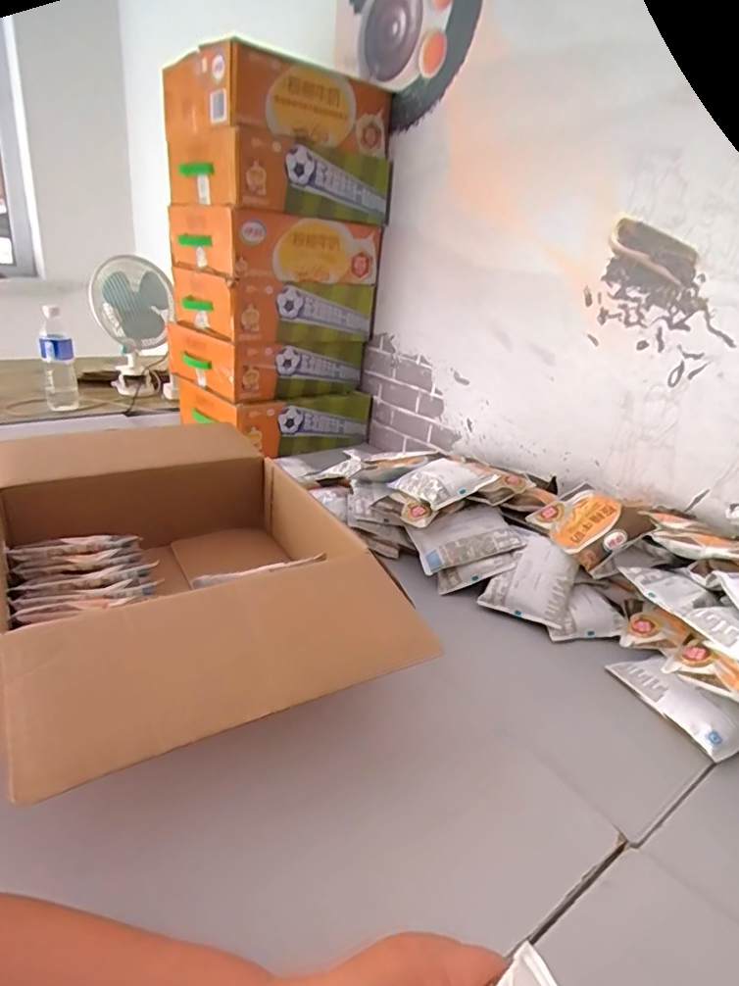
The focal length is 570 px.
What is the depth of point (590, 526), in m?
0.684
